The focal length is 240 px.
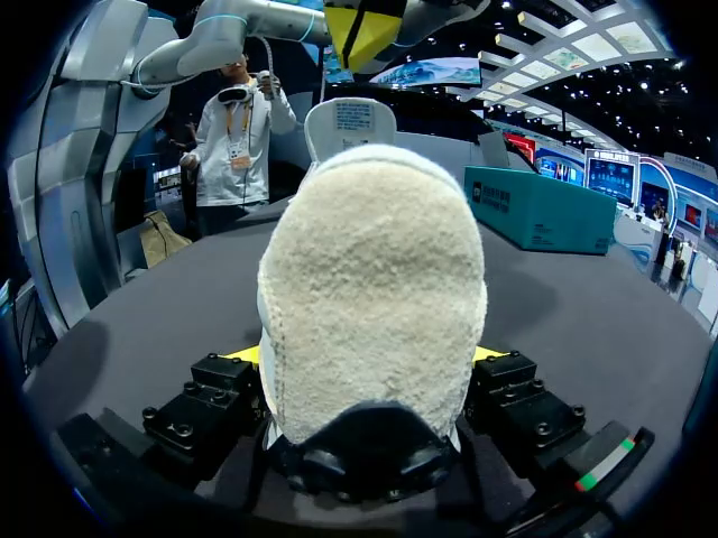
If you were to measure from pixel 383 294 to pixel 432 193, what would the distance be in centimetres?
2.8

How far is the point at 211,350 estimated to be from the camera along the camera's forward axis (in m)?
0.14

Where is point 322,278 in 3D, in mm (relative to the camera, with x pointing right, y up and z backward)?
(-10, -5, -56)

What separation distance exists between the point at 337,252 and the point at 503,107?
22.696ft

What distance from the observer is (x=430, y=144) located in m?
2.34

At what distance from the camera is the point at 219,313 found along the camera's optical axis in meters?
0.19

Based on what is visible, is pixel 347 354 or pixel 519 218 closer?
pixel 347 354

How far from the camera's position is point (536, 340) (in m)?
0.15

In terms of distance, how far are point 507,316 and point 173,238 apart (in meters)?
1.93

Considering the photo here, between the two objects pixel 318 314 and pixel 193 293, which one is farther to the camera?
pixel 193 293

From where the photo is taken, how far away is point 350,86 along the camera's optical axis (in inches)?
87.49

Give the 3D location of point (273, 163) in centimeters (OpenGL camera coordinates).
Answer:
(-105.3, 109.8, -245.0)

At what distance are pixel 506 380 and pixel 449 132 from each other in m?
2.83

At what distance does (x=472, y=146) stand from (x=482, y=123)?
1.103ft

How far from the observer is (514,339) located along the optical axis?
0.16 meters

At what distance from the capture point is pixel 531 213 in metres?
0.34

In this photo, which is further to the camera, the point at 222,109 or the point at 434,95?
the point at 434,95

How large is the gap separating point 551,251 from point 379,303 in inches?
18.39

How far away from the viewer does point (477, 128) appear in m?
2.23

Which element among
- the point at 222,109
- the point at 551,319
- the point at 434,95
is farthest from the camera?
the point at 434,95

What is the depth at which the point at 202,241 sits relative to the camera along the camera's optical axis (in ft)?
1.24

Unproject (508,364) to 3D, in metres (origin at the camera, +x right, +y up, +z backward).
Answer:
(0.053, -0.039, -0.070)

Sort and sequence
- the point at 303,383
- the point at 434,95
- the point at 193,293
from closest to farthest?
the point at 303,383 < the point at 193,293 < the point at 434,95
